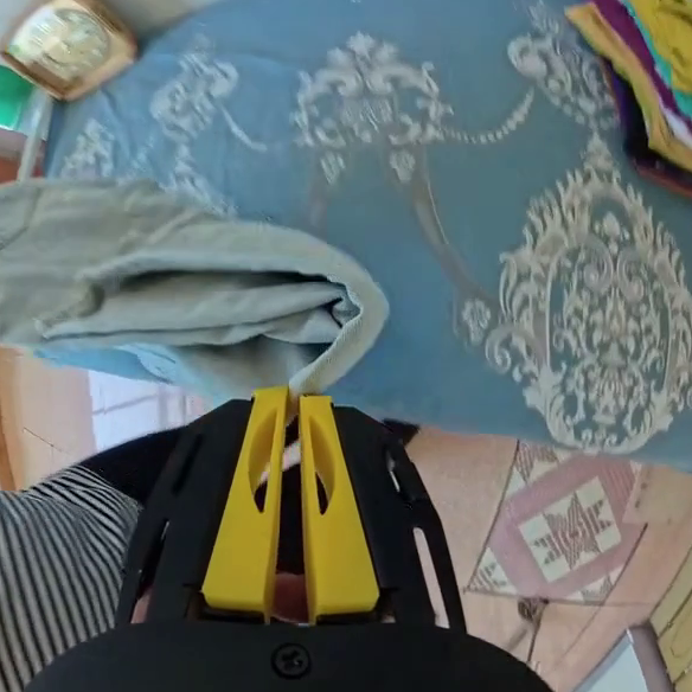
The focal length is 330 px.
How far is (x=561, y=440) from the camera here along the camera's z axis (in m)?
0.456

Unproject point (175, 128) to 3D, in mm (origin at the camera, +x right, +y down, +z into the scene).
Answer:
(-348, -503, 601)

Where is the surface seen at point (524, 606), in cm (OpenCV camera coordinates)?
(82.6, 104.1, 102.9)

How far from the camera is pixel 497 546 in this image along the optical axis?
1066 mm

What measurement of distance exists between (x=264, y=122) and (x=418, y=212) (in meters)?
0.340

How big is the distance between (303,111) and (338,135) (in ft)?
0.294

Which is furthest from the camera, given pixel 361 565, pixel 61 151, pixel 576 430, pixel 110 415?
pixel 110 415

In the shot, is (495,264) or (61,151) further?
(61,151)

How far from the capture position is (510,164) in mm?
467

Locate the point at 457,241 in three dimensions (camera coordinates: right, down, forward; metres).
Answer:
(0.172, -0.162, 0.492)

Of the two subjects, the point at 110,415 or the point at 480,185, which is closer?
the point at 480,185

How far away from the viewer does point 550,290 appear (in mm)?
458

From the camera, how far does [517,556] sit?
1047 mm

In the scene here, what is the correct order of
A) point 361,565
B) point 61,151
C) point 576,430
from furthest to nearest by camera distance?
1. point 61,151
2. point 576,430
3. point 361,565

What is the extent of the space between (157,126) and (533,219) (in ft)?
2.592

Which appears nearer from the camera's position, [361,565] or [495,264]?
[361,565]

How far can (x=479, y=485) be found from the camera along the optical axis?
1.060 metres

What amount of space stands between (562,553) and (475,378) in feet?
3.675

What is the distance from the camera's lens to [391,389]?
51.9cm

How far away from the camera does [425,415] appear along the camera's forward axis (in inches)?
20.04

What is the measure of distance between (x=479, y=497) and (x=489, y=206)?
976 millimetres

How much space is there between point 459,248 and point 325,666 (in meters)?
0.527

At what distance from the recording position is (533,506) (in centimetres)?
102.6
